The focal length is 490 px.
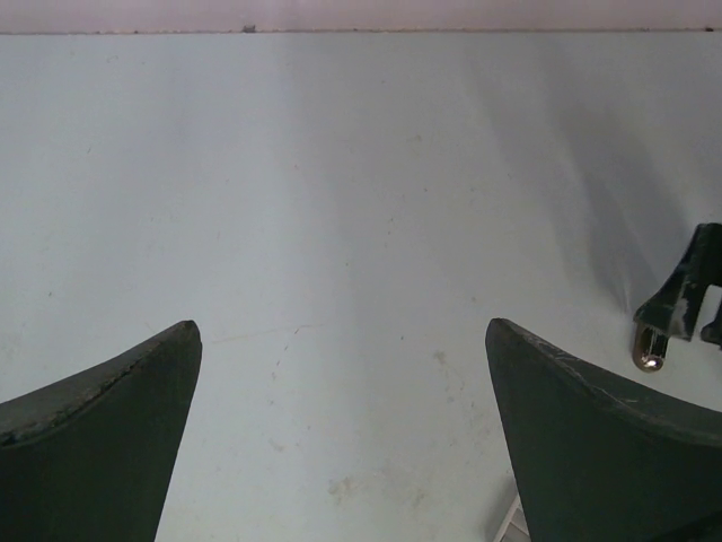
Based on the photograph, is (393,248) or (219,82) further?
(219,82)

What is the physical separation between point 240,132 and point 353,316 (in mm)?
246

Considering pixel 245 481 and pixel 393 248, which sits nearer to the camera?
pixel 245 481

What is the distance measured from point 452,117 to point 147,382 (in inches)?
21.57

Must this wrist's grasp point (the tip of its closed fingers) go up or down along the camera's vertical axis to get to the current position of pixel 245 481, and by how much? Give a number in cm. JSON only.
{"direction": "down", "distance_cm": 15.5}

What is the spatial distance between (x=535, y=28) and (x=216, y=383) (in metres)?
0.622

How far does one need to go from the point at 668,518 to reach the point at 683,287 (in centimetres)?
42.6

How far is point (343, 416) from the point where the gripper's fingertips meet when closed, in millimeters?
299

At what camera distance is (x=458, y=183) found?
54.8 cm

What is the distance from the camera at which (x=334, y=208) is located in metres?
0.513

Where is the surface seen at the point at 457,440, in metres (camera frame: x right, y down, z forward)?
(0.085, 0.151, 0.431)

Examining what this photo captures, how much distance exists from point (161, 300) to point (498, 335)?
0.382 m

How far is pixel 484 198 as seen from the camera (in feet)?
1.785

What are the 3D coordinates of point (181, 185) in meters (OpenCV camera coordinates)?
(-0.188, -0.089, 0.501)

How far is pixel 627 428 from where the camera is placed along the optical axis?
7.5 cm

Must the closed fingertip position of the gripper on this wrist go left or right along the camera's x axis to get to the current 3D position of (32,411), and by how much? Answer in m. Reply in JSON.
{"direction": "left", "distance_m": 0.049}

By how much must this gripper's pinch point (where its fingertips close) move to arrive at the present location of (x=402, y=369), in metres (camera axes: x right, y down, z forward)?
(0.044, 0.073, 0.302)

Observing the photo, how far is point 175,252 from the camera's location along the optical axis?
1.542 feet

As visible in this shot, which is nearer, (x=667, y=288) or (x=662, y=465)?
(x=662, y=465)

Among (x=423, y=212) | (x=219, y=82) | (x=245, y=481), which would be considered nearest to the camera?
(x=245, y=481)

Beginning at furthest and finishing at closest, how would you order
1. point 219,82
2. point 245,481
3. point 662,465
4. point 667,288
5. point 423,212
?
point 219,82, point 423,212, point 667,288, point 245,481, point 662,465

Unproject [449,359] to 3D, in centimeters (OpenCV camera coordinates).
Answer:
(8.4, 8.4, 46.1)

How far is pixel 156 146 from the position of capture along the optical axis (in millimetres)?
517

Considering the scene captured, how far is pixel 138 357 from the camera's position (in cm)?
10.8

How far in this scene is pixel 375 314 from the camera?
47.0 cm

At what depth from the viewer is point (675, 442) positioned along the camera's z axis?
0.064 meters

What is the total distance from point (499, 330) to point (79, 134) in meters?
0.530
